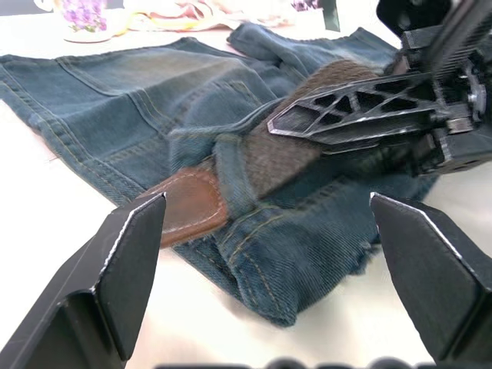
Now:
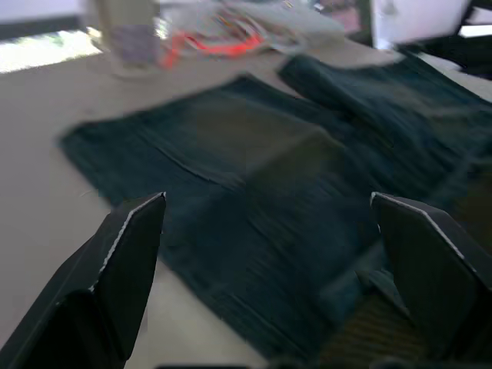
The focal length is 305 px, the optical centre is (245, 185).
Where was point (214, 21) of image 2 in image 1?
[172, 4]
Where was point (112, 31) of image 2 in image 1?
out of view
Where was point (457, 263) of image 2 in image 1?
on the gripper
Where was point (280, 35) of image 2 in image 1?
[235, 16]
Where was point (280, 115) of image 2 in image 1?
[206, 58]
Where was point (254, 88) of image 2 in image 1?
[193, 46]
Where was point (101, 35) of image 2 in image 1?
out of view
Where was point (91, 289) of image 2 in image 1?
on the gripper
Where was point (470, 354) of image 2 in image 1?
on the gripper
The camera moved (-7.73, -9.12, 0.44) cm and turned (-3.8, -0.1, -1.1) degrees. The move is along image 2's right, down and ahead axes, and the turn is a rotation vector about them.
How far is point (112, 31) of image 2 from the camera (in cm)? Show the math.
Match in image 1: out of view, so can't triangulate
Estimated depth ≈ 35.5 cm
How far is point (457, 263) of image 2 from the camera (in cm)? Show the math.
Match in image 1: it moves with the camera, so can't triangulate
Estimated depth ≈ 6.3 cm
